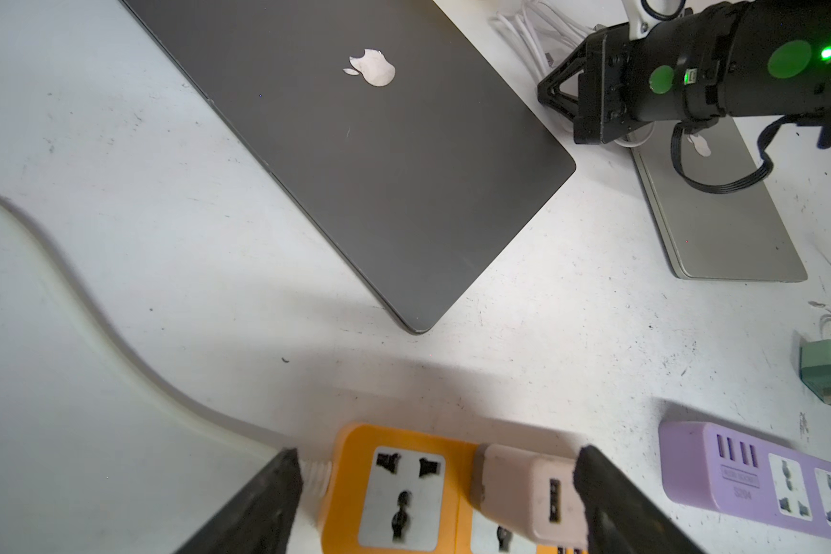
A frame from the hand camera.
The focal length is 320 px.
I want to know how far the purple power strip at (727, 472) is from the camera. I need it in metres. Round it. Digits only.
0.20
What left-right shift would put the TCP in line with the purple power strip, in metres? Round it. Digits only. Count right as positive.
0.19
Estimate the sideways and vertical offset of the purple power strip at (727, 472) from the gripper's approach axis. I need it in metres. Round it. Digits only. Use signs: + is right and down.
(0.19, 0.10)
